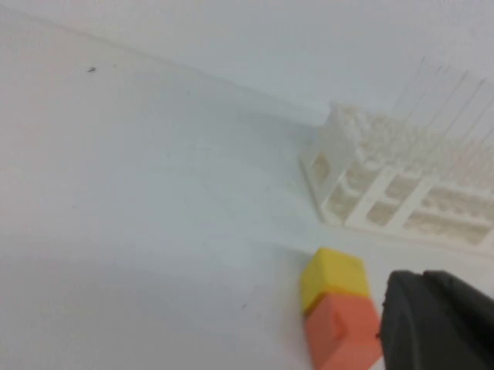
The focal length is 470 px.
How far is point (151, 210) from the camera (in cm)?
38.0
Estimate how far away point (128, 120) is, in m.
0.48
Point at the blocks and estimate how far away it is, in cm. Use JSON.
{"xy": [336, 307], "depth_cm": 30.1}
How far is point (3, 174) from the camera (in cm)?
35.0
